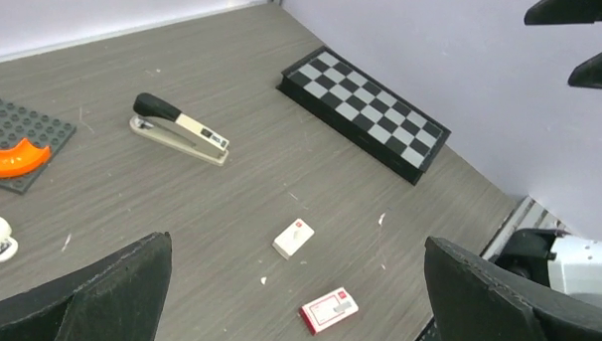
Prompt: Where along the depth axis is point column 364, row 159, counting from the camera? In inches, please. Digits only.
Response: 30

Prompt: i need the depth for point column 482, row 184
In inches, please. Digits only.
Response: 32

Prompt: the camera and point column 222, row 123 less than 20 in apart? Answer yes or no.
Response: no

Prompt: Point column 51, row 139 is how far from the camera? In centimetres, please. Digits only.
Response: 58

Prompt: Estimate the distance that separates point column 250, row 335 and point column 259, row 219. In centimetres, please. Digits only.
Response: 17

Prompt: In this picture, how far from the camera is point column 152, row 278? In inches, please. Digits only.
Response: 5

